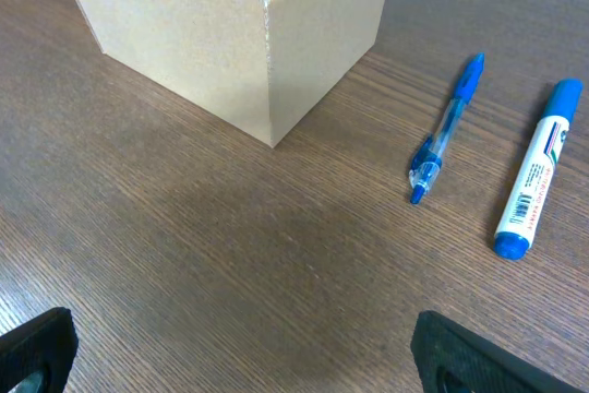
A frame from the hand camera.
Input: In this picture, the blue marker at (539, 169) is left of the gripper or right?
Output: right
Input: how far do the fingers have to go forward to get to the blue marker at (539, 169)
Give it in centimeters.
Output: 11.3 cm
